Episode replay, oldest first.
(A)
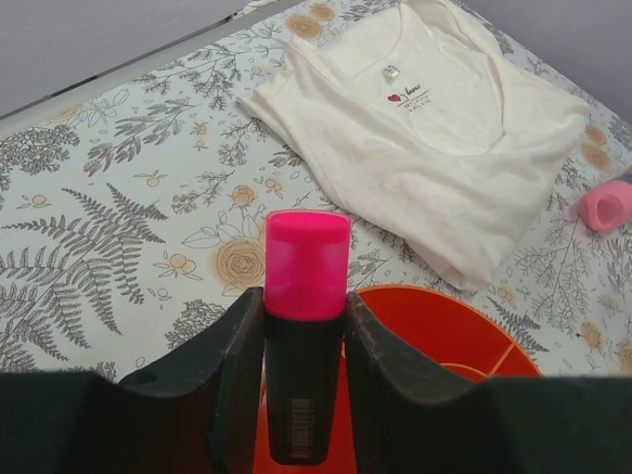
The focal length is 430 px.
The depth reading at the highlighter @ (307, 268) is 0.124 m.
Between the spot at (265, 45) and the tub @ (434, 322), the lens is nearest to the tub @ (434, 322).
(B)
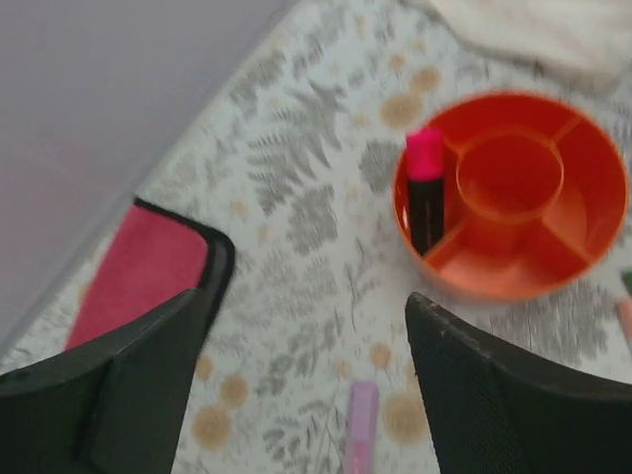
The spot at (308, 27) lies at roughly 0.439 m from the camera.
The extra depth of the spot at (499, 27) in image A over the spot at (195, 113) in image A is 0.256 m.
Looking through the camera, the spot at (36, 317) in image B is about 0.444 m away.
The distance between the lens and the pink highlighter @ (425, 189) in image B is 0.296 m.
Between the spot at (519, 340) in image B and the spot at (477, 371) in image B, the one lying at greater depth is the spot at (519, 340) in image B.
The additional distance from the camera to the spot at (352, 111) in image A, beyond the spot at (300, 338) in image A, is 0.234 m.
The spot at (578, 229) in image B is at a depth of 0.302 m.
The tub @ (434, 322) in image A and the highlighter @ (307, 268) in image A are 0.117 m apart.
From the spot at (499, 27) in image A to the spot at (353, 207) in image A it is 0.447 m.
